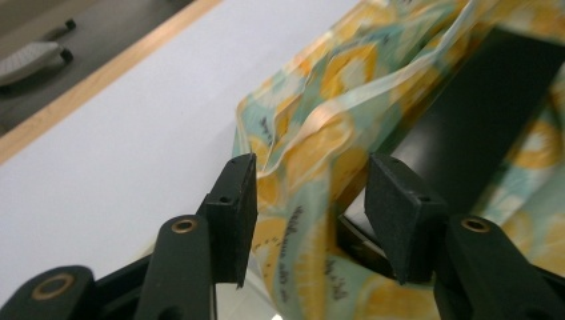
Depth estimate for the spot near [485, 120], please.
approximately 16.4 centimetres
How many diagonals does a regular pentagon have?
Five
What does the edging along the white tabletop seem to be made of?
It looks like light-coloured wood.
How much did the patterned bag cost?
I can't tell its price from the photo.
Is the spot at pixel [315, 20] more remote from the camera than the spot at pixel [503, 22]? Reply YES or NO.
YES
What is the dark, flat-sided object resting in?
The yellow and teal patterned fabric
